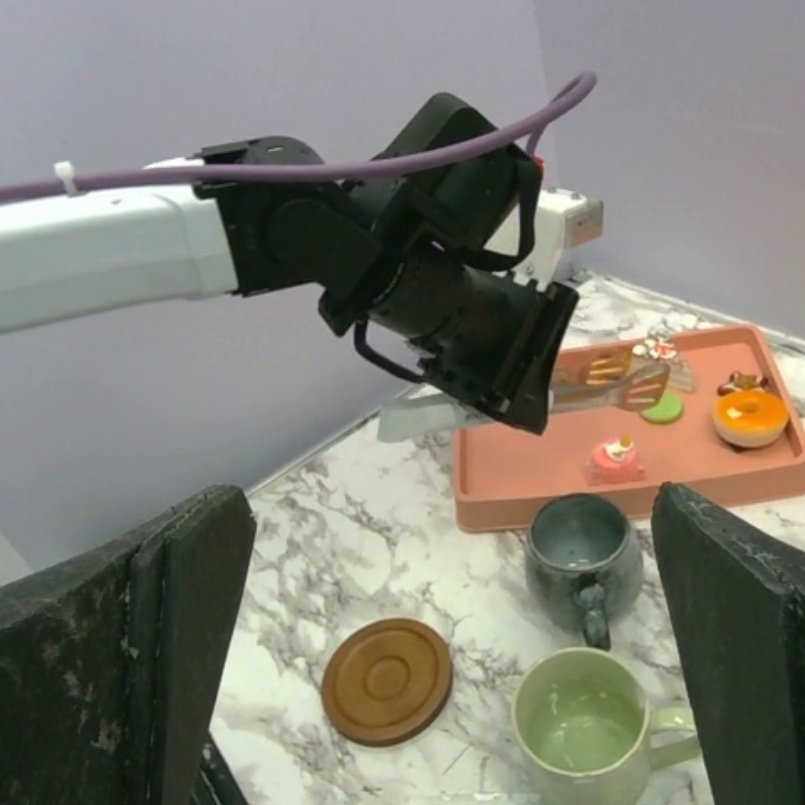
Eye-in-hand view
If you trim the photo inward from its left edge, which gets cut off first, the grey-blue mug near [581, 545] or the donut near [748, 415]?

the grey-blue mug

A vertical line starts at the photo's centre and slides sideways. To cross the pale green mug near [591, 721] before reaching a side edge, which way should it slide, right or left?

right

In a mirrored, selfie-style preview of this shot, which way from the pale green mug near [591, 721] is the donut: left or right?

left

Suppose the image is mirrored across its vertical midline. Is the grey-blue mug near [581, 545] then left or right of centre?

left

